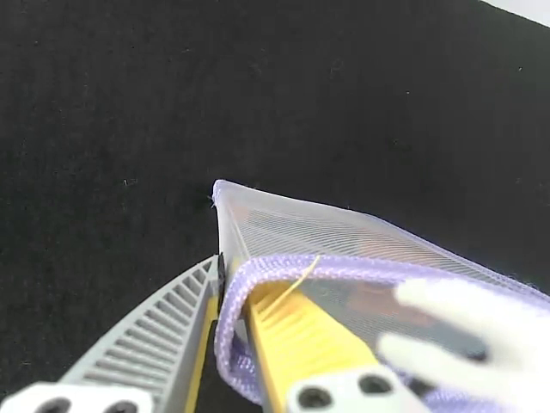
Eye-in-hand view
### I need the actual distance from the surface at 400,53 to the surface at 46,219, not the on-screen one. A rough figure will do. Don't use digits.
two hundred eighty-four millimetres

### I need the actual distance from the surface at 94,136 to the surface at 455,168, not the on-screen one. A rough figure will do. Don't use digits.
two hundred seventy-four millimetres

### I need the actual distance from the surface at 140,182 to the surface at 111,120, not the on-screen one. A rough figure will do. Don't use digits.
forty-six millimetres

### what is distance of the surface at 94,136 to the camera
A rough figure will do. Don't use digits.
two hundred sixty-one millimetres

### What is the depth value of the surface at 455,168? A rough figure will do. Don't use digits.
three hundred eighteen millimetres

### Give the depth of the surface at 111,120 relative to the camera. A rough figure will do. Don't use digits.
two hundred sixty-three millimetres

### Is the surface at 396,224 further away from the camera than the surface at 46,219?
yep

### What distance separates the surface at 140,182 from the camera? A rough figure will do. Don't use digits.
two hundred sixty-seven millimetres

